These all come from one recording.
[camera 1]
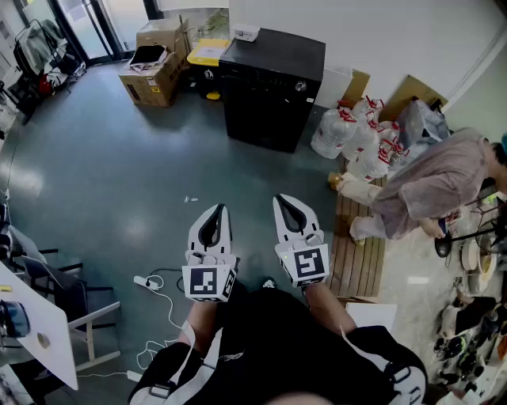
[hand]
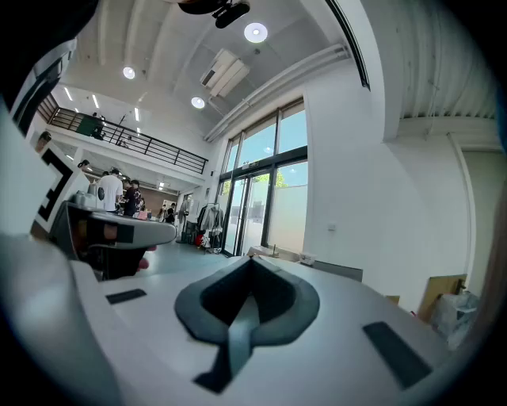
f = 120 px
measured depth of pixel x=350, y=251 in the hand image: 1.12 metres
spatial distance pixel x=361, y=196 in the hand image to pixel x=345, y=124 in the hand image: 1.18 metres
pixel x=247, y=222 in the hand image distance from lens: 3.01 metres
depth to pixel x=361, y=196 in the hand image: 1.18 metres
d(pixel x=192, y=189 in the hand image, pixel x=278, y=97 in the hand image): 5.53 metres
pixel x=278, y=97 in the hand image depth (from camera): 2.83 metres
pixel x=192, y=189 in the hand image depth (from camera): 5.85 metres
